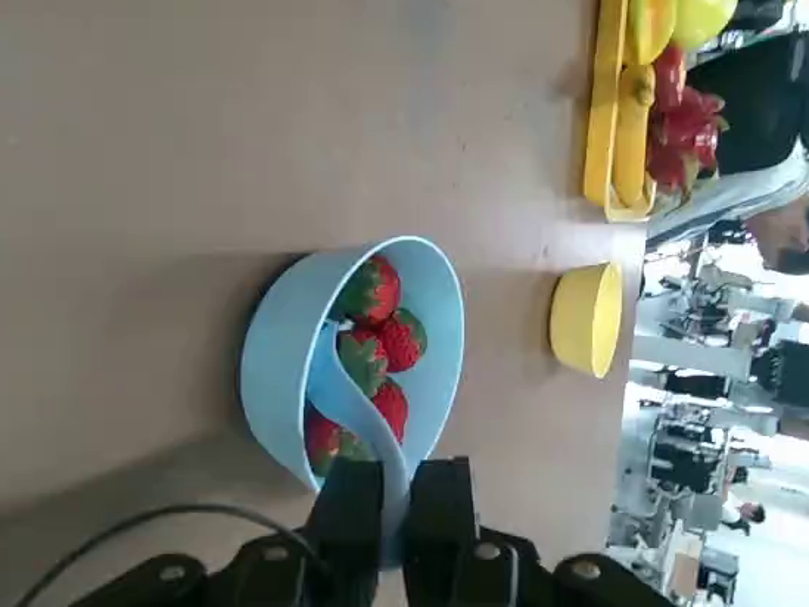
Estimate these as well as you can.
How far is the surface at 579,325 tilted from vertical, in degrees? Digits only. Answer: 14
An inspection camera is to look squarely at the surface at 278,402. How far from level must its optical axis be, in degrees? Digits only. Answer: 12
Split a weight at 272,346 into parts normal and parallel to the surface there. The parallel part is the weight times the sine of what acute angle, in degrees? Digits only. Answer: 77
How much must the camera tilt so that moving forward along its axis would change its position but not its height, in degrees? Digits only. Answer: 33
